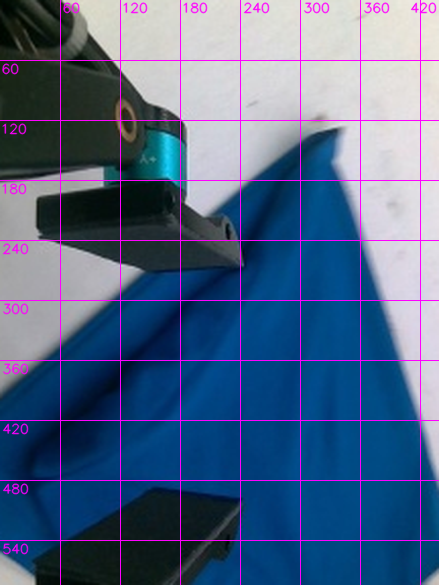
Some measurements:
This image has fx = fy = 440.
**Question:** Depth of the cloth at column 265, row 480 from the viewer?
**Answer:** 21.4 centimetres

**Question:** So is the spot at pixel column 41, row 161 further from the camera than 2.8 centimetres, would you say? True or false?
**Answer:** true

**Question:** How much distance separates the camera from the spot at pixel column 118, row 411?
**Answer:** 15.5 centimetres

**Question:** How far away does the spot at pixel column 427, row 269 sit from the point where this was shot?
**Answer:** 30.1 centimetres

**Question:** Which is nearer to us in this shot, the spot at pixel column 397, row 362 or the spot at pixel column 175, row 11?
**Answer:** the spot at pixel column 175, row 11

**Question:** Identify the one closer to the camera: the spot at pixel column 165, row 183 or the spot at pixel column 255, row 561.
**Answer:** the spot at pixel column 165, row 183

